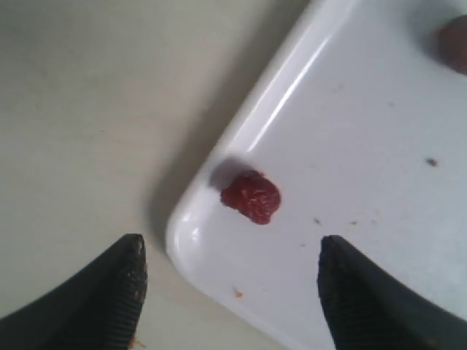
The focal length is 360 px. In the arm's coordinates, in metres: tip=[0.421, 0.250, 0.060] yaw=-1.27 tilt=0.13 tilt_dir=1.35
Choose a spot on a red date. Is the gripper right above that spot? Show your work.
Red date: at (250, 195)
Spot straight below the gripper: (242, 193)
Error right in the picture ~ 0.004 m
Error up in the picture ~ -0.001 m
Picture right, in the arm's axes = (cos(yaw), sin(yaw)) = (cos(-1.27), sin(-1.27)) = (0.296, -0.955)
Picture up, in the arm's axes = (-sin(yaw), cos(yaw)) = (0.955, 0.296)
Move = error right * picture right + error up * picture up = 0.004 * (0.296, -0.955) + (-0.001) * (0.955, 0.296) = (0.000, -0.004) m
Target = tip + move = (0.421, 0.250) + (0.000, -0.004) = (0.421, 0.246) m
Distance to move = sqrt(0.000**2 + (-0.004)**2) = 0.004 m
Lined up (within 0.02 m)? 0.004 < 0.02, so yes
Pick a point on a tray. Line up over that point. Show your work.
Tray: at (364, 146)
Spot straight below the gripper: (242, 193)
Error right in the picture ~ 0.060 m
Error up in the picture ~ 0.020 m
Picture right, in the arm's axes = (cos(yaw), sin(yaw)) = (cos(-1.27), sin(-1.27)) = (0.296, -0.955)
Picture up, in the arm's axes = (-sin(yaw), cos(yaw)) = (0.955, 0.296)
Move = error right * picture right + error up * picture up = 0.060 * (0.296, -0.955) + 0.020 * (0.955, 0.296) = (0.037, -0.051) m
Target = tip + move = (0.421, 0.250) + (0.037, -0.051) = (0.458, 0.199) m
Distance to move = sqrt(0.037**2 + (-0.051)**2) = 0.063 m
Lined up to begin with (within 0.02 m)? 0.063 >= 0.02, so no
